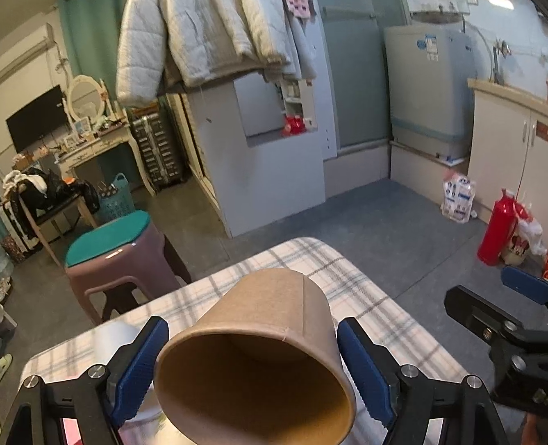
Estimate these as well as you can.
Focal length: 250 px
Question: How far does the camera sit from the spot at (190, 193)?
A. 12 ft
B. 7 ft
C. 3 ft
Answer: B

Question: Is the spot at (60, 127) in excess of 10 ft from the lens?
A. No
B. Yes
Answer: A

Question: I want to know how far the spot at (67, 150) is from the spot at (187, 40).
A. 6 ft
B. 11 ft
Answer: A

